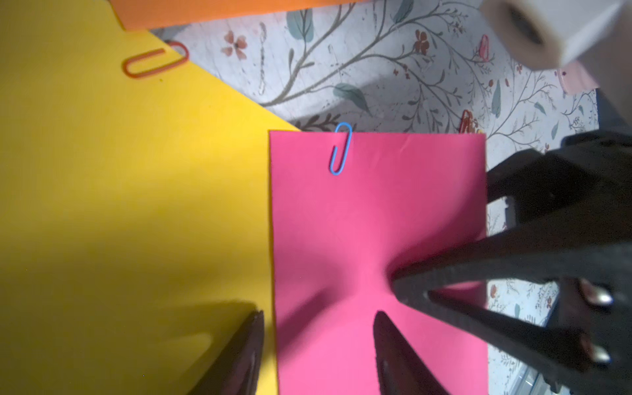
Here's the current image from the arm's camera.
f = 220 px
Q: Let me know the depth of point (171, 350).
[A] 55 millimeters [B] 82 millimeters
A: B
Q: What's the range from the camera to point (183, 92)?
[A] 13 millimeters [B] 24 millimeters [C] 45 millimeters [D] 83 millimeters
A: D
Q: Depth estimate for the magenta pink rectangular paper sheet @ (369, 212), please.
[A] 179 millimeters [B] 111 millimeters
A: B
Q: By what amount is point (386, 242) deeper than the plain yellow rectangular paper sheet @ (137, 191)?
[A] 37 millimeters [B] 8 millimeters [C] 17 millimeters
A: A
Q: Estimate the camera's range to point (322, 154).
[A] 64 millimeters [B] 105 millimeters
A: B
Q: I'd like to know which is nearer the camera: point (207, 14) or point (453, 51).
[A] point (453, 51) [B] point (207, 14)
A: B
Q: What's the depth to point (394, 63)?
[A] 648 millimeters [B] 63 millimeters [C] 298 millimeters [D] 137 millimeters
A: D
